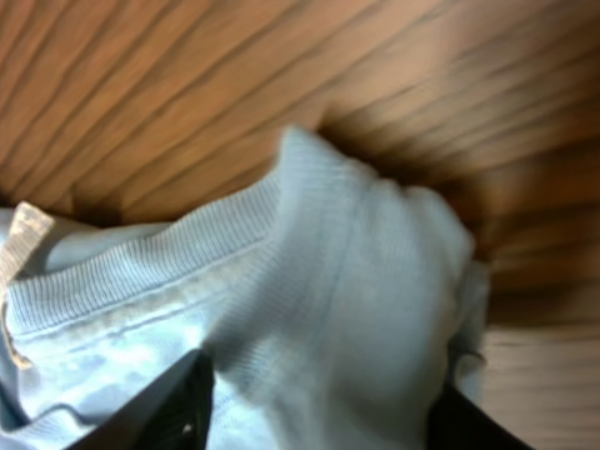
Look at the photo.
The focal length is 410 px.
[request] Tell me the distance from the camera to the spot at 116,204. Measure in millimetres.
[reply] 138mm
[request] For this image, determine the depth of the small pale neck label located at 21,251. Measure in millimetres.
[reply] 137mm
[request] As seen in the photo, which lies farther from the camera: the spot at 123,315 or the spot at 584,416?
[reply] the spot at 123,315
